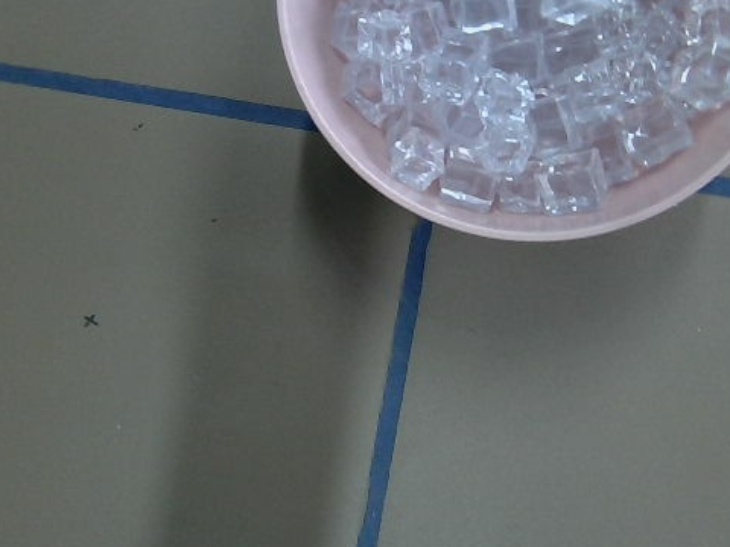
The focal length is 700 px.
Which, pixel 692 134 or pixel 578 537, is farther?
pixel 578 537

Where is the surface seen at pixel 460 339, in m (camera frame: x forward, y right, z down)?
(0.366, 0.049, 0.034)

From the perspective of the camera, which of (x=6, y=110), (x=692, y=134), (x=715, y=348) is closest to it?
(x=692, y=134)

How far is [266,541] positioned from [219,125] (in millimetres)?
222

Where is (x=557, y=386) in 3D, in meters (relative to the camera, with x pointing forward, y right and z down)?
(0.362, 0.099, 0.058)

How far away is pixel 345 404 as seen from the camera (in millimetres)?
373

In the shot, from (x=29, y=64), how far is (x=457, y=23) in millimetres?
239

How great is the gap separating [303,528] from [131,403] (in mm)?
113

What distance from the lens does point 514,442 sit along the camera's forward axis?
0.365m

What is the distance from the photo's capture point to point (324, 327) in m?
0.373

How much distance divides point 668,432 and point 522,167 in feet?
0.534

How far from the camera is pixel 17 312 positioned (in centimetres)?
38.8

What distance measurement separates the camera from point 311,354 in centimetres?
37.4

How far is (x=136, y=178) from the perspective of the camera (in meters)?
0.380

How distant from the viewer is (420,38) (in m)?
0.304

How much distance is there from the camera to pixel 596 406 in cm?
36.1

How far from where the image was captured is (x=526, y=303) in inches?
14.27

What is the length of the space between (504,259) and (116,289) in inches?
8.16

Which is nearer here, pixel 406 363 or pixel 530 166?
pixel 530 166

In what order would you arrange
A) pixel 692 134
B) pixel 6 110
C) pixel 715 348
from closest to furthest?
pixel 692 134, pixel 715 348, pixel 6 110

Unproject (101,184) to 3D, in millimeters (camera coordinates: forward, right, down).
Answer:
(382, -143, -48)

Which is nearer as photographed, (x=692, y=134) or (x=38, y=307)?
(x=692, y=134)

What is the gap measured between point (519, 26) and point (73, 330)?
27.7 centimetres
